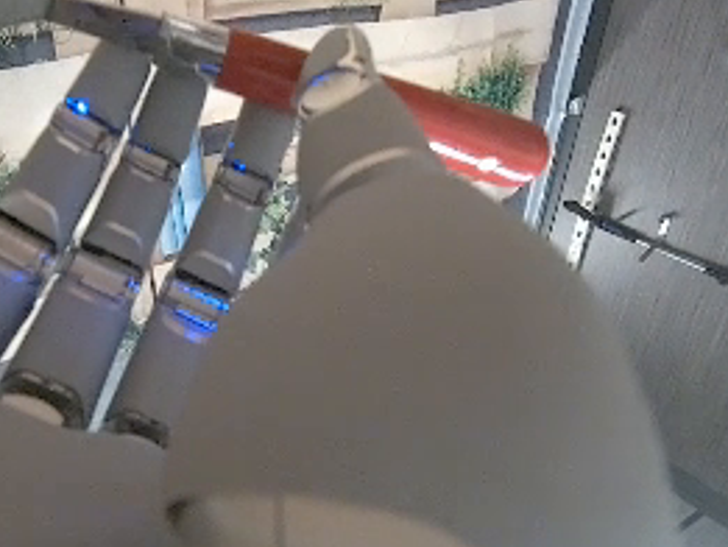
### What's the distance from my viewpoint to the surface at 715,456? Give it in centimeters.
204.8 cm, roughly.

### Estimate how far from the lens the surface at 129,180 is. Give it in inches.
About 5.2 in.

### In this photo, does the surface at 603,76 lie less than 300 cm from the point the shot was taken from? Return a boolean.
true

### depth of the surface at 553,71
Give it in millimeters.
1005 mm from the camera.

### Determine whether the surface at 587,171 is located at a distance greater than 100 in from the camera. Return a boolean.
false

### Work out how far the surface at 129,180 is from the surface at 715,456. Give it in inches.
Looks like 88.2 in.

